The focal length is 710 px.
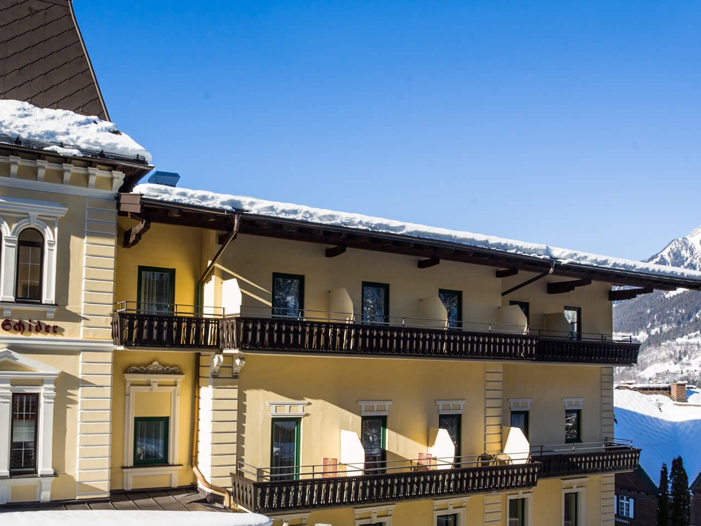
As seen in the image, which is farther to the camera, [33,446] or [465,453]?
[465,453]

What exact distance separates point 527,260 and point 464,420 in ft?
21.3

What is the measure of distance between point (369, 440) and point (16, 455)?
467 inches

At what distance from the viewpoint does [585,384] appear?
3328 centimetres

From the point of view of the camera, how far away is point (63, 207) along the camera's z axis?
1902 cm

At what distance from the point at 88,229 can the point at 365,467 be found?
12273mm

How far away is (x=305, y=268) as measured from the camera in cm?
2410

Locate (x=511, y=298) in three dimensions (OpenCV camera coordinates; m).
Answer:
(6.63, 1.50, 30.91)

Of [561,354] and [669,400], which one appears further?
[669,400]

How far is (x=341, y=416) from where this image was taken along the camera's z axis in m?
24.2

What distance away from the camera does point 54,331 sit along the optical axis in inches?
744

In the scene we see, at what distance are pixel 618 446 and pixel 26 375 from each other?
26546 mm

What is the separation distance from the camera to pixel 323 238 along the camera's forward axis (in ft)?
75.7

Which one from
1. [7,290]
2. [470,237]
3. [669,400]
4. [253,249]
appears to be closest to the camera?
[7,290]

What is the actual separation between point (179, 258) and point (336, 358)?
6.35 meters

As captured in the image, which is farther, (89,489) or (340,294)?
(340,294)

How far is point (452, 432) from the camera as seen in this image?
90.1 feet

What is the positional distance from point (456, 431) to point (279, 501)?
9.21m

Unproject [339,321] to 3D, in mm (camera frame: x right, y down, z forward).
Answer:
(-435, 2014, 24566)

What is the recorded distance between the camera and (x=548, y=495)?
30.3 metres

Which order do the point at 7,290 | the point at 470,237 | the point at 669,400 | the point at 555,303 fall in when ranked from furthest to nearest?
1. the point at 669,400
2. the point at 555,303
3. the point at 470,237
4. the point at 7,290

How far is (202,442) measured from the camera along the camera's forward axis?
21.7 metres

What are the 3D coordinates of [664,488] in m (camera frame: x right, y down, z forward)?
(22.02, 16.06, 53.93)
